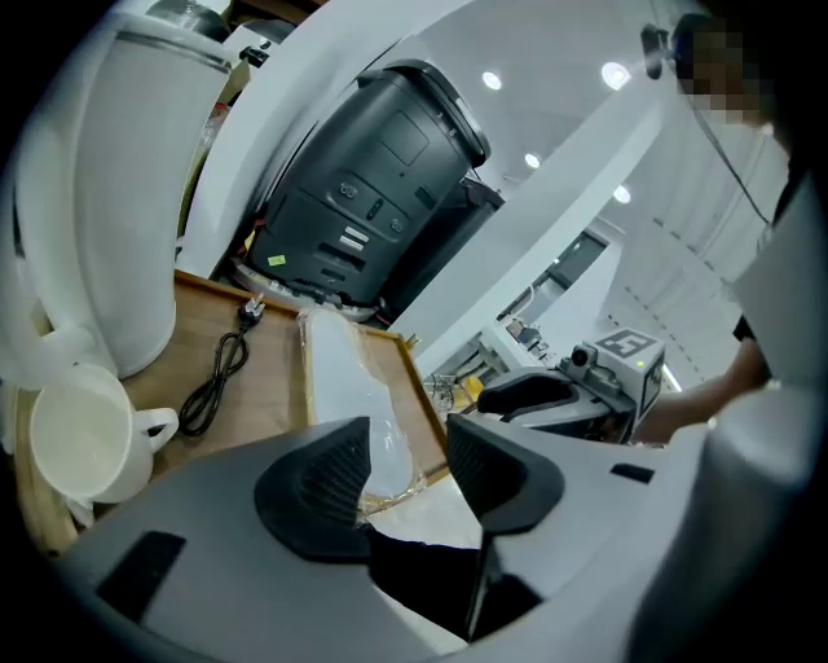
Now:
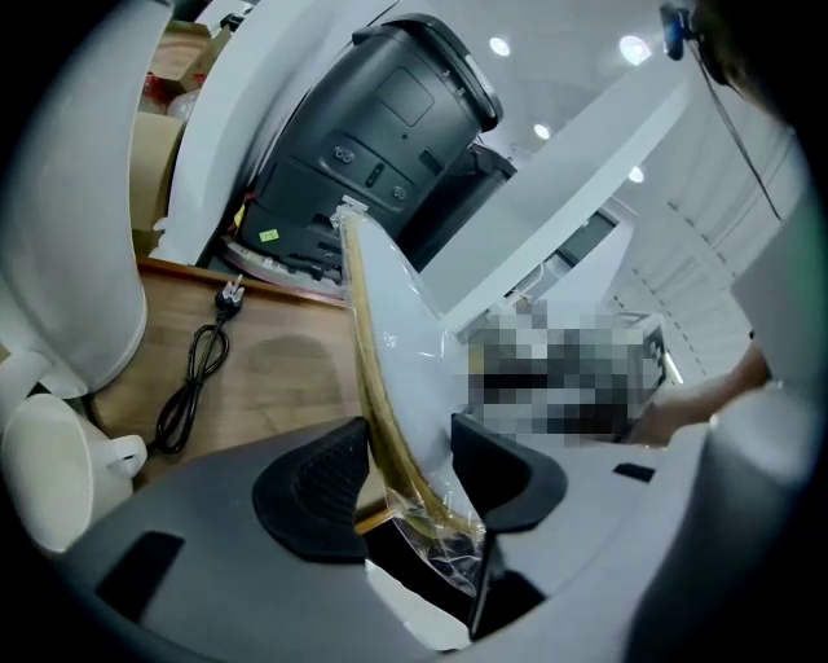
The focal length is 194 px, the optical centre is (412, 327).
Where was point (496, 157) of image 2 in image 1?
[486, 190]
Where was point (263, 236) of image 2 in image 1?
[271, 260]
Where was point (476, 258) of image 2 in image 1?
[467, 284]
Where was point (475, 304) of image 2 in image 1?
[467, 328]
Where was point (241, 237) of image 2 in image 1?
[250, 260]
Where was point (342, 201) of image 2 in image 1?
[345, 232]
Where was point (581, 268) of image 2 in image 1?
[574, 290]
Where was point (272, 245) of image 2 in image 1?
[279, 269]
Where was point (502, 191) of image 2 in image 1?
[490, 222]
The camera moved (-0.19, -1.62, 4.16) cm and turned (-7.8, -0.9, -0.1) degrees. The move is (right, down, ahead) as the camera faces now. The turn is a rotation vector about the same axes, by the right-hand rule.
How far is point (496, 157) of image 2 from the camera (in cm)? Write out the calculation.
Same point in image 1: (486, 190)
Lens distortion: too large to triangulate
Depth by eye ~ 73.4 cm
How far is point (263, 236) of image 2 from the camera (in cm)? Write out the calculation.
Same point in image 1: (271, 260)
Lens distortion: too large to triangulate
Depth by eye ~ 51.5 cm
